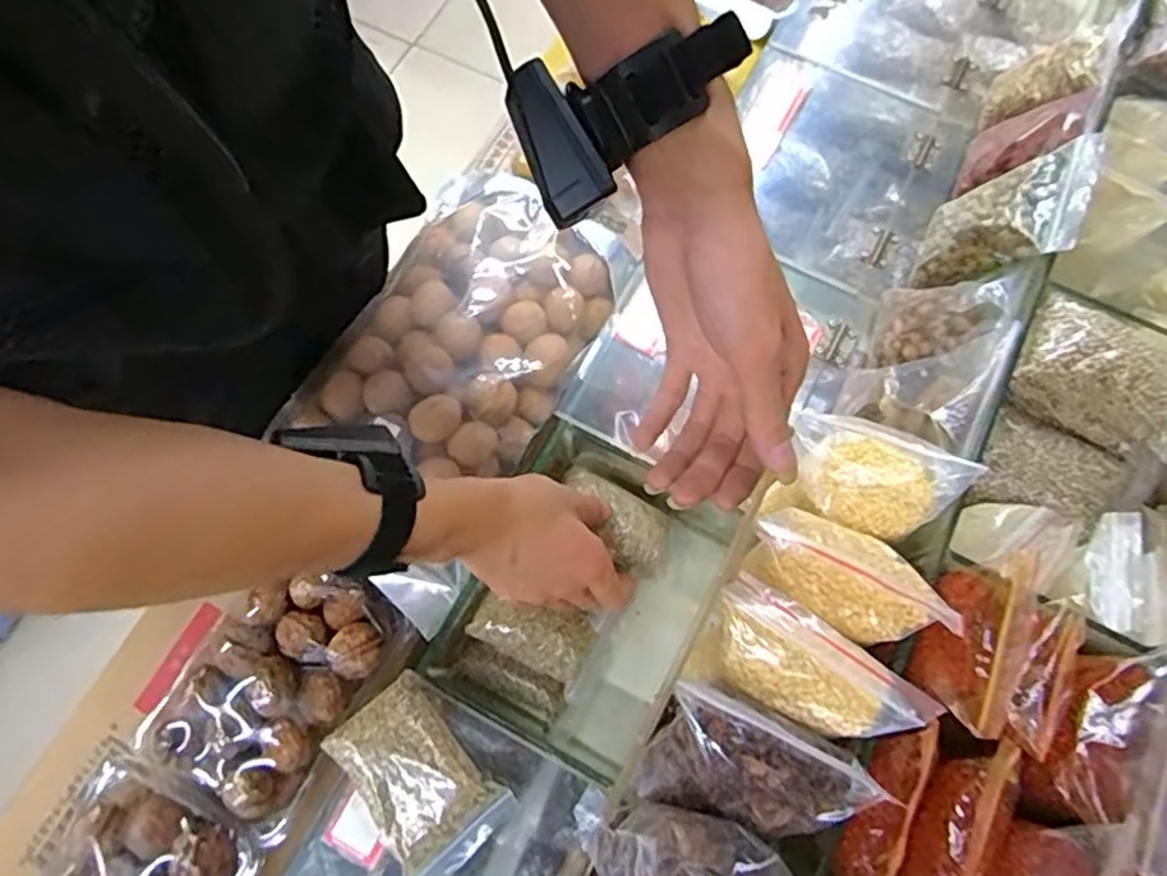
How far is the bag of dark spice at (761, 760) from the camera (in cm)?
38.2
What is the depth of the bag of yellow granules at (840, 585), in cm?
39.4
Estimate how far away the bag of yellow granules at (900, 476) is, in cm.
43.8
